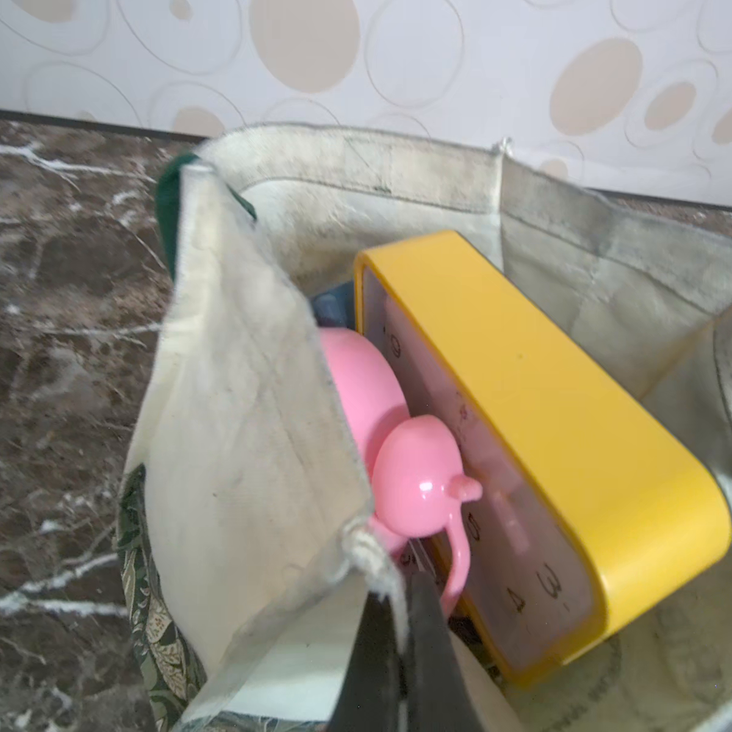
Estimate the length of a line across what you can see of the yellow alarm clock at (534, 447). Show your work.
True size ≈ 14.0 cm
Endpoints: (416, 239), (632, 620)
Size in pixels = √((632 - 416)² + (620 - 239)²) = 438 px
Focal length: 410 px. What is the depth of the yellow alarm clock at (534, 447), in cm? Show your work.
Distance = focal length · true size / size in pixels = 410 · 14.0 / 438 = 13.1 cm
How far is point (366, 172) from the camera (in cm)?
18.9
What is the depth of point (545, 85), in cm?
47.2
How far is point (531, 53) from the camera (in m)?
0.442
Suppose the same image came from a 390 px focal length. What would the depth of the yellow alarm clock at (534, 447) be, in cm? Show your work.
Distance = focal length · true size / size in pixels = 390 · 14.0 / 438 = 12.5 cm
